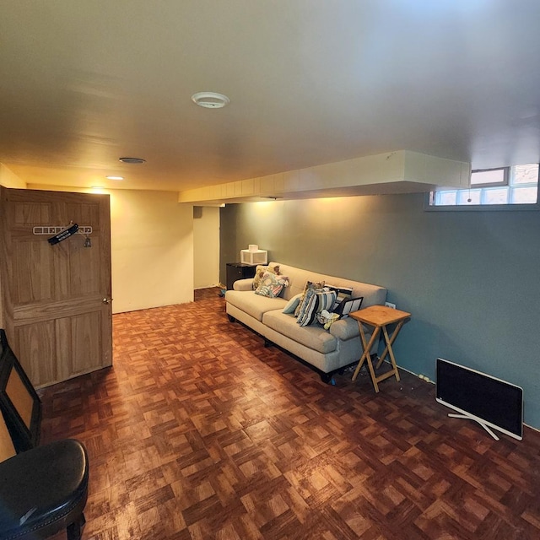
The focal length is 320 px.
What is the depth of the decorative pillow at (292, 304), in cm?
395.3
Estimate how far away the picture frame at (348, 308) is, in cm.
344.3
